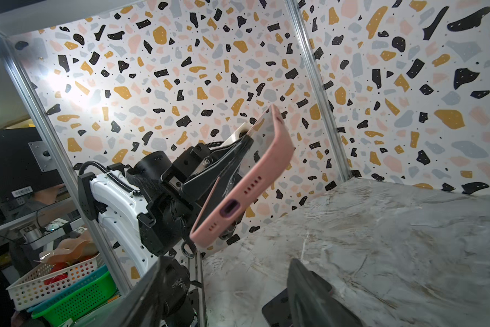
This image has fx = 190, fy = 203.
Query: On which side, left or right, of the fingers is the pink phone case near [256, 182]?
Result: right
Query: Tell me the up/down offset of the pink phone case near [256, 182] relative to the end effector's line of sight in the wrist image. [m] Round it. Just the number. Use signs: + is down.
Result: -0.04
